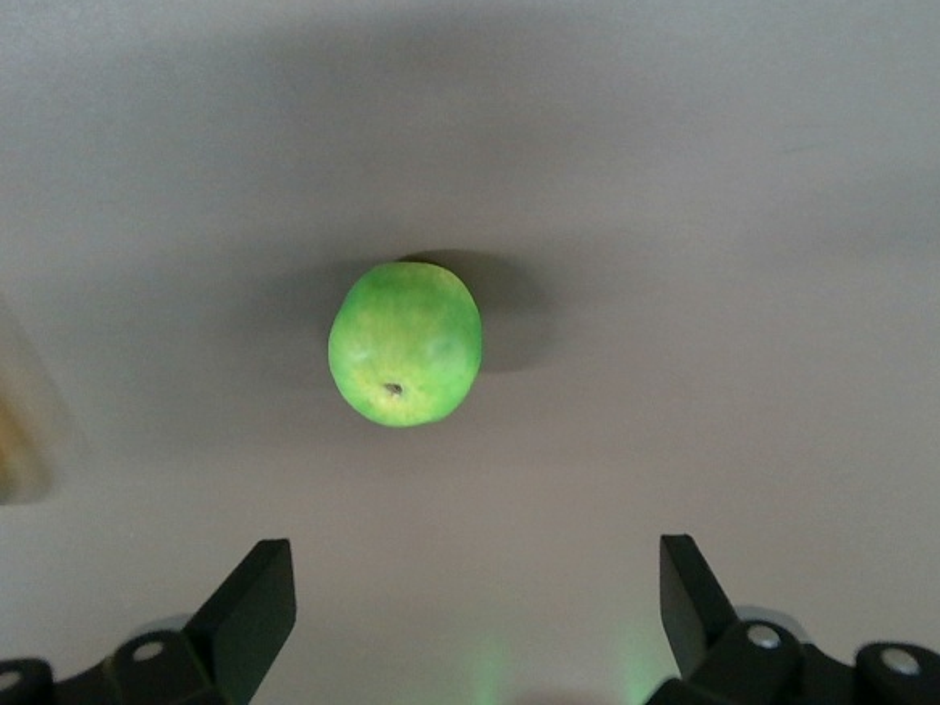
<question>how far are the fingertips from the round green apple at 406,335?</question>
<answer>14.2 cm</answer>
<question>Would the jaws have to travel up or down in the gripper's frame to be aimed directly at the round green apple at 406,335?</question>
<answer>up</answer>
